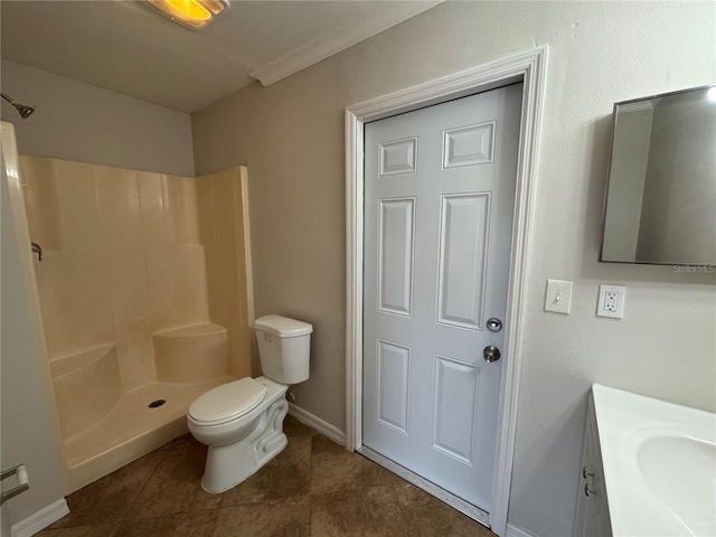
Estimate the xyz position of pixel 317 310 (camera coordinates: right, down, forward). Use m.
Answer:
(-0.25, 0.26, 1.83)

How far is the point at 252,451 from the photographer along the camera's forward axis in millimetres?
1651

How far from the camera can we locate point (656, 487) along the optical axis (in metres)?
0.69

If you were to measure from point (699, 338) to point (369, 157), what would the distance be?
140 cm

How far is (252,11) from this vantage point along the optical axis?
130 cm

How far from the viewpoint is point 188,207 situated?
8.09ft

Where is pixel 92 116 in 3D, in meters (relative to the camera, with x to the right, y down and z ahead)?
(-1.85, -1.05, 2.04)

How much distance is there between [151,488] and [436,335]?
168 centimetres

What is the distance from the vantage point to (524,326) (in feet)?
3.69

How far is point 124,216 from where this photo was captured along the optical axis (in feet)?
7.09

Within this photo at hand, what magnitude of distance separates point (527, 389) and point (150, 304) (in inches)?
102

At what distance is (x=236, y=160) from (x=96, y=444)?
195 cm

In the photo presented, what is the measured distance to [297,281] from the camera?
1.90 metres

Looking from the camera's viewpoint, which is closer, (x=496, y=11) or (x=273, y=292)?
(x=496, y=11)

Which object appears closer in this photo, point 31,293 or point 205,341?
point 31,293

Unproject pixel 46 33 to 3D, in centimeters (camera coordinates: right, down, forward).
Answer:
(-156, -118, 147)

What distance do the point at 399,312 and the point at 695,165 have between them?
44.9 inches

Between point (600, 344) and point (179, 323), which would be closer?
point (600, 344)

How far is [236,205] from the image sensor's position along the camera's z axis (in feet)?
6.93

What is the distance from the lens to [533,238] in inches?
42.1

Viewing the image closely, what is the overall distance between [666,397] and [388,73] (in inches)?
62.9

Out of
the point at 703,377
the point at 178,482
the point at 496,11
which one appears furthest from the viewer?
the point at 178,482

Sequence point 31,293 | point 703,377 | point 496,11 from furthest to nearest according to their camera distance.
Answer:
1. point 31,293
2. point 496,11
3. point 703,377
